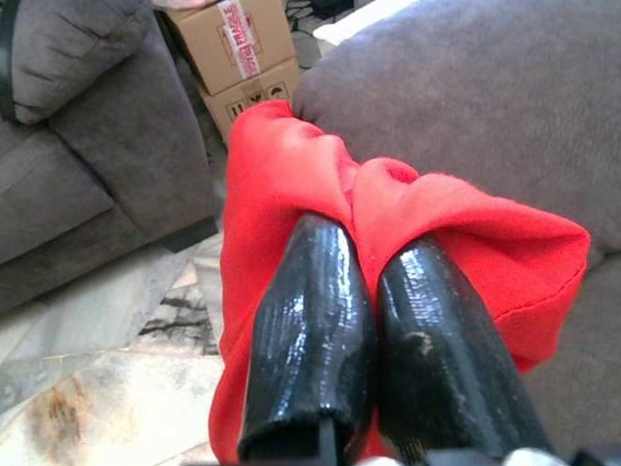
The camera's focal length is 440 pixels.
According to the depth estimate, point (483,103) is 30 centimetres from the camera.
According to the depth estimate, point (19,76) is 63 centimetres from the camera.
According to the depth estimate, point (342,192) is 8 centimetres from the camera.
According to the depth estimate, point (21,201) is 75 centimetres from the camera.
